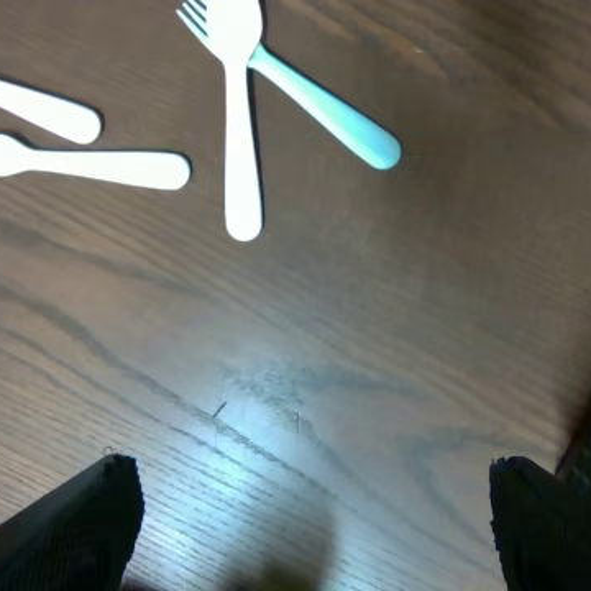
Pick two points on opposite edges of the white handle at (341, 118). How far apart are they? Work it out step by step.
Real size ≈ 11.0 cm
Edge pixels: (256, 52), (397, 162)
Apparent size = √((397 - 256)² + (162 - 52)²) = 179 px
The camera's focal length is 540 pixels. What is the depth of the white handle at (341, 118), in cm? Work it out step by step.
Distance = focal length × real size / apparent size = 540 × 11.0 / 179 = 33.2 cm
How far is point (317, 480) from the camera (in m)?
0.33
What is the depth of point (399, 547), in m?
0.33
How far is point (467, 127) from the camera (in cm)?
32.3
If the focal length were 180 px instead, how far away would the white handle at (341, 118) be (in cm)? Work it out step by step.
Distance = focal length × real size / apparent size = 180 × 11.0 / 179 = 11.1 cm
